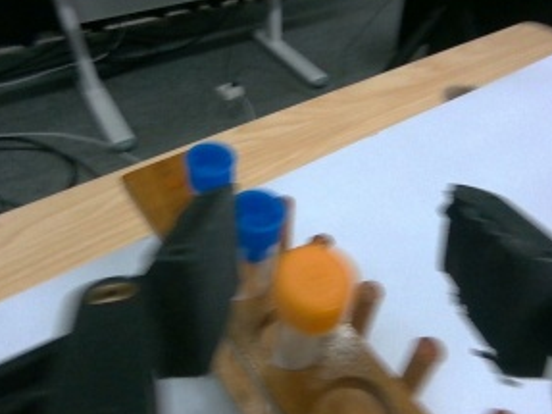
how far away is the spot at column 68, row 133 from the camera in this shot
~139.1 centimetres
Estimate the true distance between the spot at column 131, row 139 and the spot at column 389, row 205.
~117.0 centimetres
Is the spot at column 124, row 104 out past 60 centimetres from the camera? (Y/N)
Y
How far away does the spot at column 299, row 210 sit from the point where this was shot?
~28.9 centimetres
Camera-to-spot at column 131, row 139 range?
~131.7 centimetres
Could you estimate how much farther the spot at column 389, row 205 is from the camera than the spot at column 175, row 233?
~21.2 centimetres
